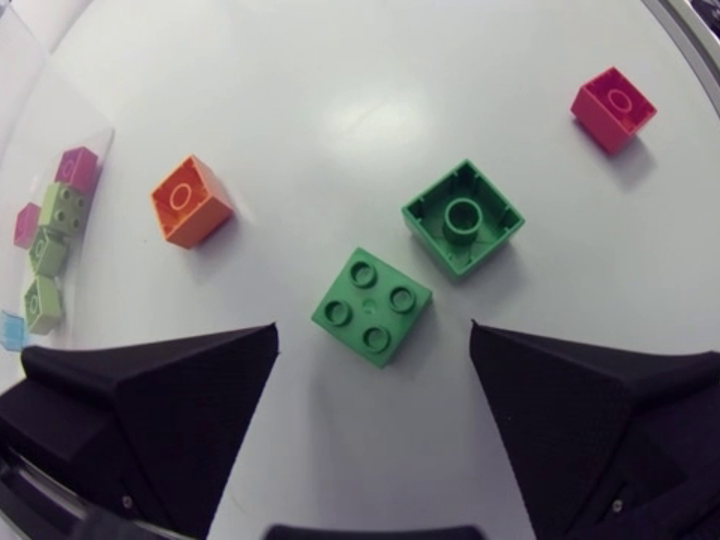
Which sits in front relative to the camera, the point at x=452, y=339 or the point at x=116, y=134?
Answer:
the point at x=452, y=339
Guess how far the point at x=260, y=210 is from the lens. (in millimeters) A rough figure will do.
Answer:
155 mm
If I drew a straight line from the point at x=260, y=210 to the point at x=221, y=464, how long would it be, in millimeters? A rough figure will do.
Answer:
116 mm
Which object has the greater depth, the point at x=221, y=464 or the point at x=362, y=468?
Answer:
the point at x=362, y=468
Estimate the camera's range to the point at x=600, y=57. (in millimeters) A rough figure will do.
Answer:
133 mm
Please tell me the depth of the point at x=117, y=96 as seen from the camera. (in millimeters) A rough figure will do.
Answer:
217 mm
